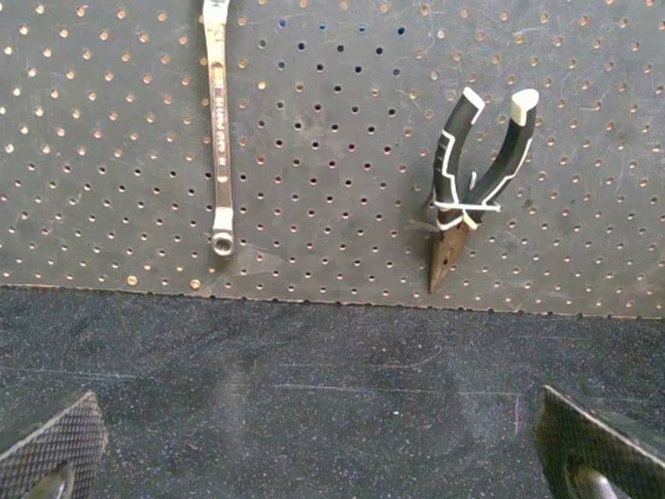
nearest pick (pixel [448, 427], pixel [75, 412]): Pixel [75, 412].
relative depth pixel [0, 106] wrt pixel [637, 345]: -2.3 inches.
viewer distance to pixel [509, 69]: 12.0 inches.
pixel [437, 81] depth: 12.0 inches.
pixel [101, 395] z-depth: 10.8 inches.
